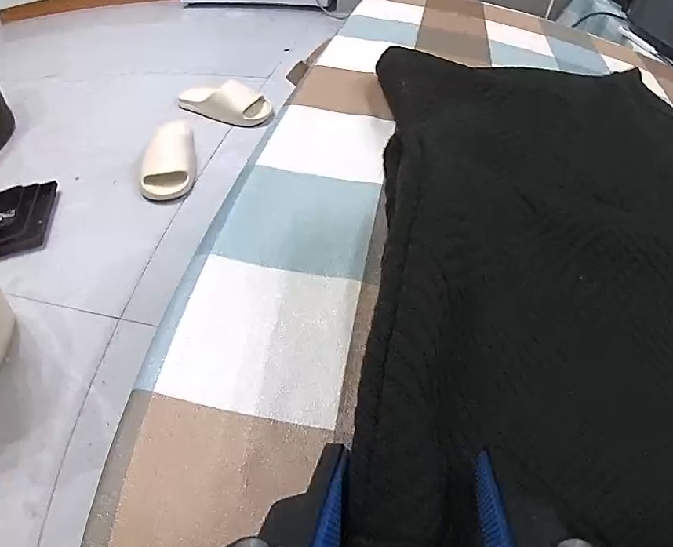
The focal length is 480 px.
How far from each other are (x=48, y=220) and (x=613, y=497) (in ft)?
3.365

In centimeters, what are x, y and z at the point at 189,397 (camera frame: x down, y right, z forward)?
(4.2, -5.3, 16.3)

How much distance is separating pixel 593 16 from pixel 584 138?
102.3 centimetres

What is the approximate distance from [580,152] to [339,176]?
0.137 meters

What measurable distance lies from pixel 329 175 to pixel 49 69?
5.547 feet

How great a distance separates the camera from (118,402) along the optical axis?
0.639m

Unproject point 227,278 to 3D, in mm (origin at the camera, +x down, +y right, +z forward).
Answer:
(1, -46, 199)

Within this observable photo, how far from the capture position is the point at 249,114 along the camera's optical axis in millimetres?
1073

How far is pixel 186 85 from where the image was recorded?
1.234m

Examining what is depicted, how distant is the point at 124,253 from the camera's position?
826 millimetres

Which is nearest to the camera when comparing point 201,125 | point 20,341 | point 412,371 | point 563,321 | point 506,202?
point 412,371

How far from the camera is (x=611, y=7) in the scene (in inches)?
38.78

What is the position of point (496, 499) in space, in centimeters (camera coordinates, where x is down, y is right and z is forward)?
(4.5, 3.1, 8.5)

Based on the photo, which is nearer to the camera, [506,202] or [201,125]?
[506,202]

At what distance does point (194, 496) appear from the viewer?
5.51 inches

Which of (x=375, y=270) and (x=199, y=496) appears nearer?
(x=199, y=496)

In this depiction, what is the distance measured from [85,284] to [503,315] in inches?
31.39

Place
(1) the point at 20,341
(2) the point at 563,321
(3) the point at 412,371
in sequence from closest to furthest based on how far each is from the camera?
(3) the point at 412,371
(2) the point at 563,321
(1) the point at 20,341

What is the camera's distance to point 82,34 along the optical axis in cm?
157.4

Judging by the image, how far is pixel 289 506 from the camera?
0.088 m

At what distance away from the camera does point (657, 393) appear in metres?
0.143

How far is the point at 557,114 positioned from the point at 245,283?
21.0 cm

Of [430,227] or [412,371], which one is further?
[430,227]
